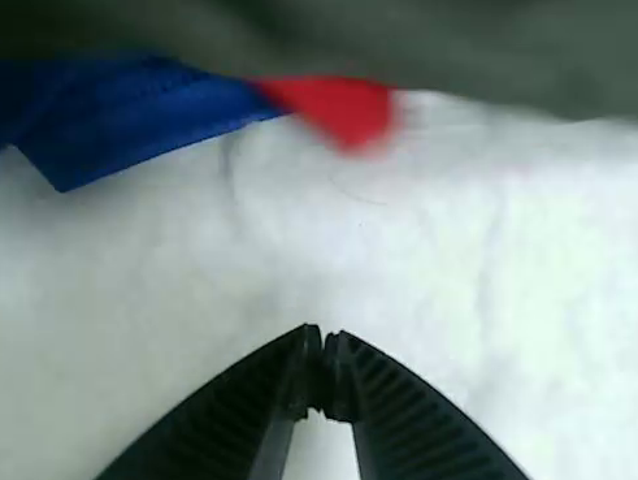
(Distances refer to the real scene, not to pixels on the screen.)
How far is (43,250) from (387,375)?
0.09m

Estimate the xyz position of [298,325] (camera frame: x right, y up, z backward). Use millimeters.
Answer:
(-5, -21, -141)

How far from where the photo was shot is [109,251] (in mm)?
144

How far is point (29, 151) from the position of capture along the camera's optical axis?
14.5cm

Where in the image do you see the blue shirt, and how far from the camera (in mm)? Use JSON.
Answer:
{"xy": [87, 112], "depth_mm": 146}

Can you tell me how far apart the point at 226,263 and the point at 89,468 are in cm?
5.6

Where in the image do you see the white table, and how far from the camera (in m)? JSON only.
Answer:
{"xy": [554, 347], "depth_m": 0.139}

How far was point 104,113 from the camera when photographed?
0.15 meters

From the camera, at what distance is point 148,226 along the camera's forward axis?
5.71 inches

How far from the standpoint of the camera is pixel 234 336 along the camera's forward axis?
0.452ft

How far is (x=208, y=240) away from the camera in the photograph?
0.464 ft

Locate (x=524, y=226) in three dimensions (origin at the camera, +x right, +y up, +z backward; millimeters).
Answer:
(51, 3, -144)

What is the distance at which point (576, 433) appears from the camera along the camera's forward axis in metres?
0.14

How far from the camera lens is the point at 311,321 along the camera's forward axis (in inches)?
5.59

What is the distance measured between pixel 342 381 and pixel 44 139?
0.09 m

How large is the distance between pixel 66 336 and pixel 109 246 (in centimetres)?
2.3
